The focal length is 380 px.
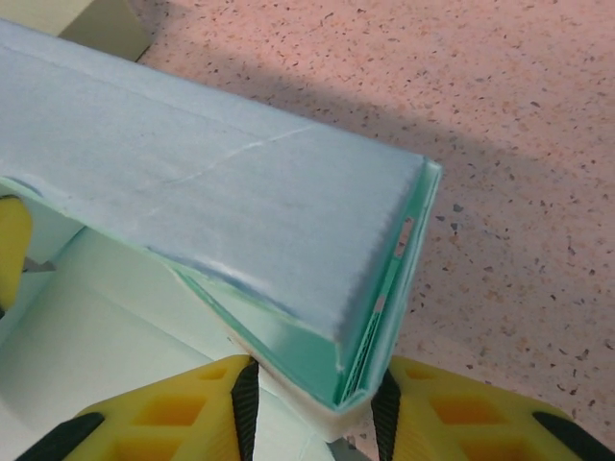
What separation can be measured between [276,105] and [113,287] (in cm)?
12.1

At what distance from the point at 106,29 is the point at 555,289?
0.249 meters

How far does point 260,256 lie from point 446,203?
0.405ft

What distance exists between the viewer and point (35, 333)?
0.550 feet

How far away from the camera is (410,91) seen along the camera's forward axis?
19.2 centimetres

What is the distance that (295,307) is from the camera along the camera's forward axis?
0.063 meters

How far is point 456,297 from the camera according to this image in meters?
0.152

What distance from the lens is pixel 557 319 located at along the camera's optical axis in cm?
14.5

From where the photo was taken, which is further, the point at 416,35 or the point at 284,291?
the point at 416,35

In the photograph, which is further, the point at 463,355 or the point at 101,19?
the point at 101,19

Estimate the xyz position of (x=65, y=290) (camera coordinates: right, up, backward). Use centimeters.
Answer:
(-11.3, -2.6, -17.4)

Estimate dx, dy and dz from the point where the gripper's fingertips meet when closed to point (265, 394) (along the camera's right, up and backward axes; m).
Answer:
(-0.018, -0.028, -0.053)

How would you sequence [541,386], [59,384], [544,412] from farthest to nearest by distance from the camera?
[59,384], [541,386], [544,412]

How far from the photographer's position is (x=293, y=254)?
69mm

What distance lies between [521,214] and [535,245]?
0.015 meters

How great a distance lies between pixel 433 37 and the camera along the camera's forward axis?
0.668ft

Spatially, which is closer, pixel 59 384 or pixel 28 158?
pixel 28 158

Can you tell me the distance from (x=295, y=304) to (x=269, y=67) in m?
0.181

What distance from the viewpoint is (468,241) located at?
0.525 feet

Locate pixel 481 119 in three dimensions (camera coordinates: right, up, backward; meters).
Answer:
(0.084, 0.056, -0.181)

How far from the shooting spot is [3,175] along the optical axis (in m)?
0.079

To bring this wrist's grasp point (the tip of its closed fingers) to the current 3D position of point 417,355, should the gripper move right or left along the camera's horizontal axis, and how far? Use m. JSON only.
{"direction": "right", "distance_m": 0.041}

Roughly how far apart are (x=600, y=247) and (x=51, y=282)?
24.3 cm

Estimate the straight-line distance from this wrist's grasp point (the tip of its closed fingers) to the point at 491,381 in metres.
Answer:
0.084

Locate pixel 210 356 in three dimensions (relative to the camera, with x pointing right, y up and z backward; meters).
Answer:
(-0.040, -0.050, -0.153)

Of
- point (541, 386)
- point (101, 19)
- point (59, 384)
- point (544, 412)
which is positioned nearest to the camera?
point (544, 412)

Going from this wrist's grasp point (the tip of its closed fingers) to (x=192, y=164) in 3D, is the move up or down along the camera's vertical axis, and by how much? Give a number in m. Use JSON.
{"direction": "up", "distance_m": 0.050}
